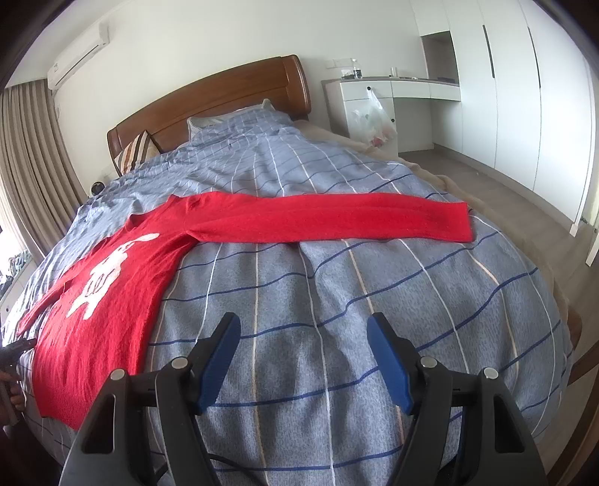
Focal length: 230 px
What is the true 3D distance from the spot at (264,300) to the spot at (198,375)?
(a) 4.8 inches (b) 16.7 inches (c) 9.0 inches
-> (a) 4.8 inches
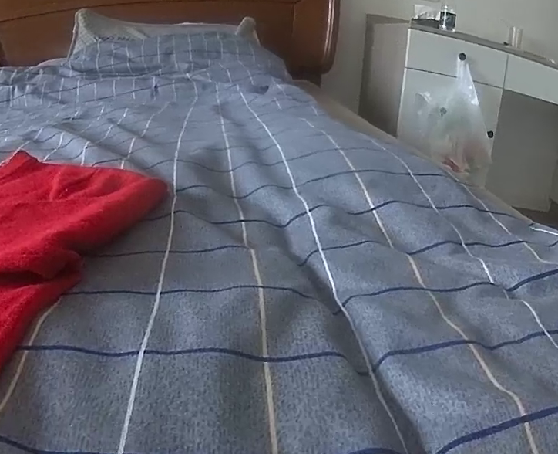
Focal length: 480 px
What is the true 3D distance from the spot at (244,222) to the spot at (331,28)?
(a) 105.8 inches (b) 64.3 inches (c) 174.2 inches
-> (b) 64.3 inches
